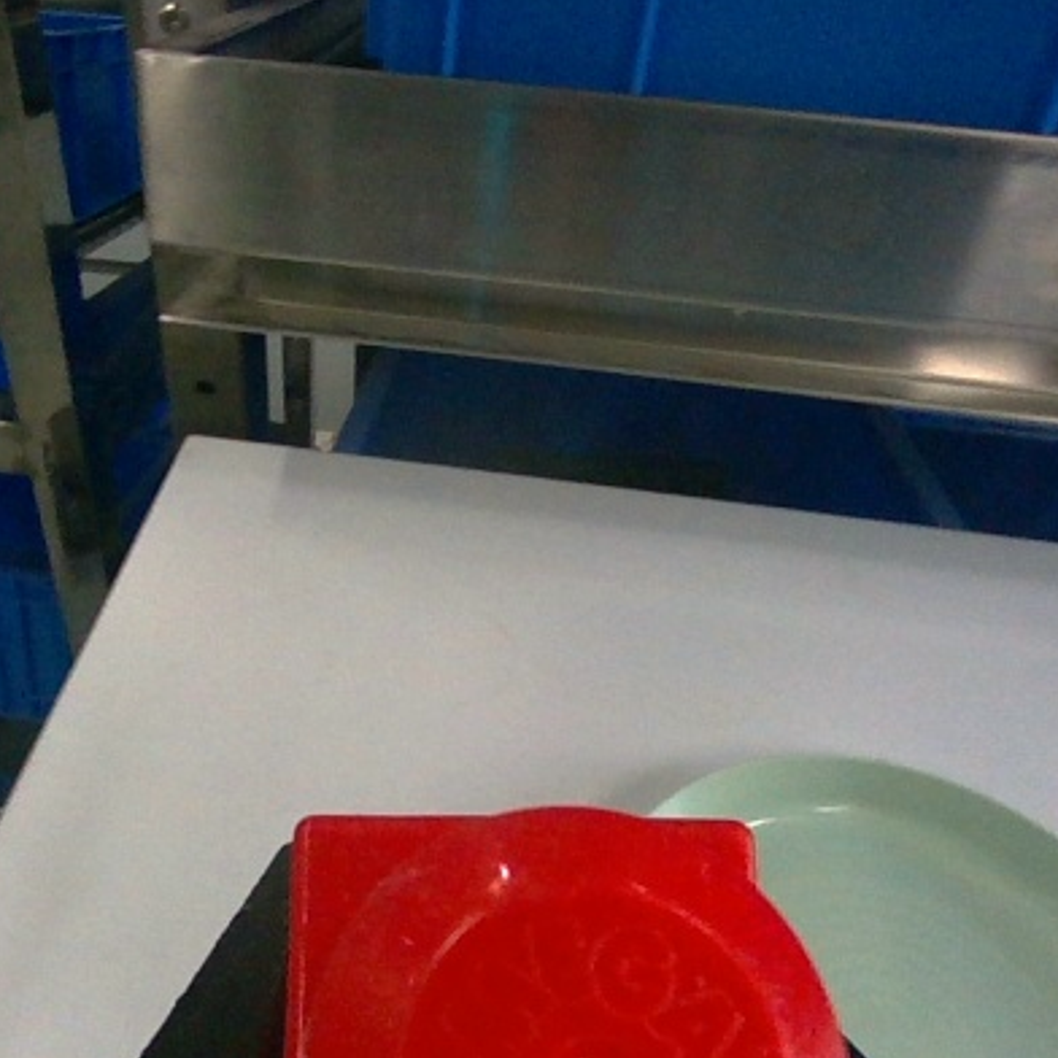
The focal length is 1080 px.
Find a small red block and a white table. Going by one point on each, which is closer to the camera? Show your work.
Small red block: pixel (546, 1051), depth ≈ 6.3 cm
White table: pixel (438, 646), depth ≈ 43.6 cm
Depths: 6.3 < 43.6
Closer to the camera: small red block
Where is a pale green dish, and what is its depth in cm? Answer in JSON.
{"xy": [1018, 954], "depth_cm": 33.9}
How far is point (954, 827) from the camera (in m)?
0.36
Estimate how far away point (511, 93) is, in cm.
37.0
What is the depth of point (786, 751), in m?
0.40
